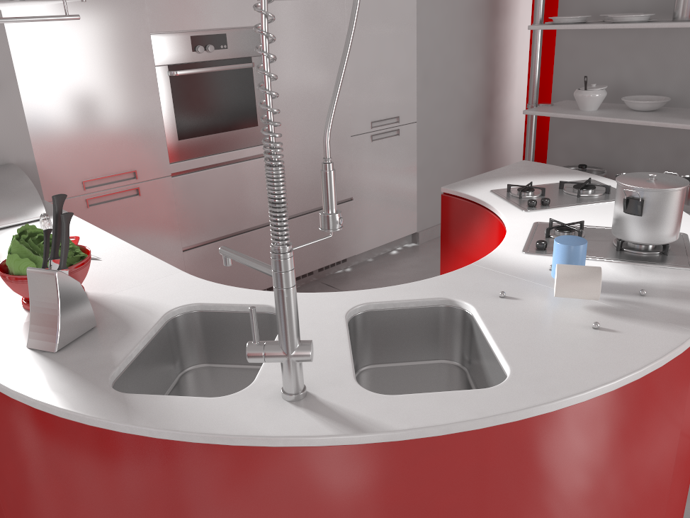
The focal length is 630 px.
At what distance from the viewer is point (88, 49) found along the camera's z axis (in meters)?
2.65

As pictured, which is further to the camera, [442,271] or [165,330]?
[442,271]

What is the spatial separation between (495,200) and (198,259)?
1627 mm

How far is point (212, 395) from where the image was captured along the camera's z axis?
61.2 inches

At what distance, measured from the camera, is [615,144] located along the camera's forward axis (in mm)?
4249

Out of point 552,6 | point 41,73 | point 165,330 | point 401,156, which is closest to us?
point 165,330

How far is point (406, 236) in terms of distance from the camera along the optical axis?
4460 millimetres

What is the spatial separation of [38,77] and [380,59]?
6.50ft

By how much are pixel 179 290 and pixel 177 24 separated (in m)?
1.69

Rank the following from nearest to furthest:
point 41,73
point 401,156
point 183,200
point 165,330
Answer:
point 165,330 < point 41,73 < point 183,200 < point 401,156

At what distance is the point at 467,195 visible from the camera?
2461mm

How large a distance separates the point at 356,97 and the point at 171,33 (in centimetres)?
123

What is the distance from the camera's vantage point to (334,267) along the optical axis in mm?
4046

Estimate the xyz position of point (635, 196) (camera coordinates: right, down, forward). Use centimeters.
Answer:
(80, -17, 174)

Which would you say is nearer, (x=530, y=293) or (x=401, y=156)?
(x=530, y=293)

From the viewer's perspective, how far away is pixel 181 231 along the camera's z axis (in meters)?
3.17

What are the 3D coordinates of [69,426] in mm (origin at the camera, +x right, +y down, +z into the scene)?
(-536, 326, 1216)

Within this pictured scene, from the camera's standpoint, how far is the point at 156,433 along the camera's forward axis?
3.73 feet

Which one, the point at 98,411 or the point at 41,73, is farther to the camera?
the point at 41,73

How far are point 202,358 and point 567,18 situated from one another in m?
3.15

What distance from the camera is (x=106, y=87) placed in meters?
2.74

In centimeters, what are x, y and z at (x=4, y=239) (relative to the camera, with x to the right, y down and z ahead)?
(-119, -7, 220)

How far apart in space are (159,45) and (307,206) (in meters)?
1.24
